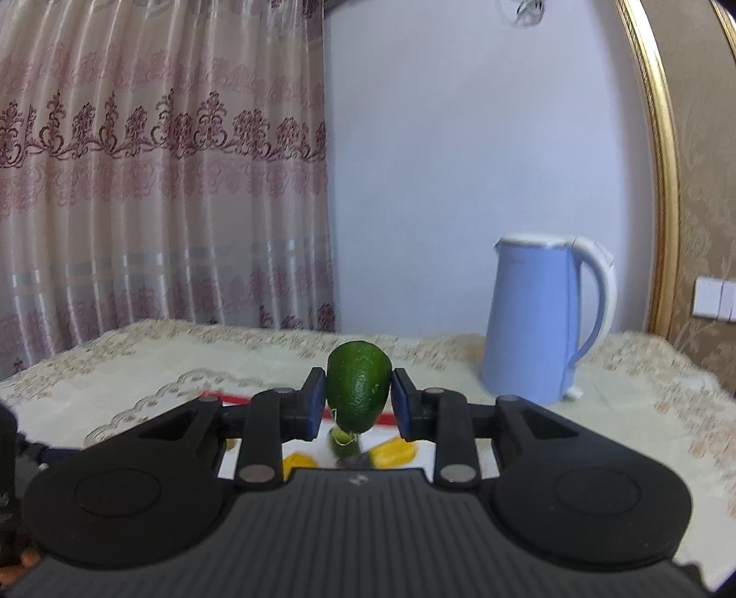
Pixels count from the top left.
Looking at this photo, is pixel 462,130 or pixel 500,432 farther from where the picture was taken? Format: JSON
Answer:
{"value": "pixel 462,130"}
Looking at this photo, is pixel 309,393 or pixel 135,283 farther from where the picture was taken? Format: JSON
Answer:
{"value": "pixel 135,283"}
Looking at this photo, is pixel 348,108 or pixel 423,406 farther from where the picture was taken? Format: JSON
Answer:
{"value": "pixel 348,108"}
